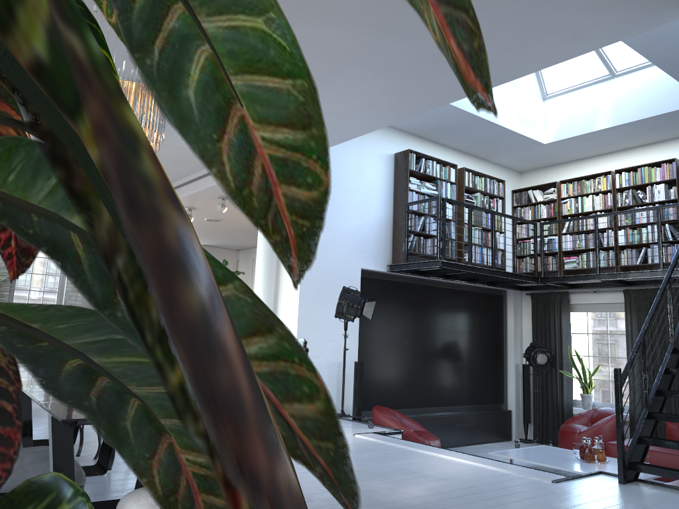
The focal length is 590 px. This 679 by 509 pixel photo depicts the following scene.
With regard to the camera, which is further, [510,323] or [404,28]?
[510,323]

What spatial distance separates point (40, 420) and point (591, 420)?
23.3 feet

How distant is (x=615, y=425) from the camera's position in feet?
25.8

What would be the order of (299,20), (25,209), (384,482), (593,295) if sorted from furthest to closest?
(593,295), (299,20), (384,482), (25,209)

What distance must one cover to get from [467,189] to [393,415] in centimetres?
378

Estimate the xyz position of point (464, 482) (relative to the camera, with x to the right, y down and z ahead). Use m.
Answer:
(0.89, 1.78, 4.17)

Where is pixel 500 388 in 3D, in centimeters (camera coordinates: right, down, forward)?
(262, 255, 955)

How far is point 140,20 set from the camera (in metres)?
0.86

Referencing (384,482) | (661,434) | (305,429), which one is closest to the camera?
(305,429)

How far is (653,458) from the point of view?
23.0 ft

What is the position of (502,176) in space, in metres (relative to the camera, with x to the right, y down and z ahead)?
(2.78, -0.93, 10.05)

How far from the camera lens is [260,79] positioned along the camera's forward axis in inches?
33.0

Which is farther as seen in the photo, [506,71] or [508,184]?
[508,184]

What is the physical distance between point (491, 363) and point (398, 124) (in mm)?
4147

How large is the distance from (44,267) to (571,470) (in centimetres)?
1059

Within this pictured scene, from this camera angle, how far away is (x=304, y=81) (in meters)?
0.81

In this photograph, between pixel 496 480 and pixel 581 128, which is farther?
pixel 581 128

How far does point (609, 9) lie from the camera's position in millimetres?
4113

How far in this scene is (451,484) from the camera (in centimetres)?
409

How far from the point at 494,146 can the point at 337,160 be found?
282 centimetres

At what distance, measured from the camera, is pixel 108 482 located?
3.74 meters

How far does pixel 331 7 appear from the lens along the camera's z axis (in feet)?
13.9

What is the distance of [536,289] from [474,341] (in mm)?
1468
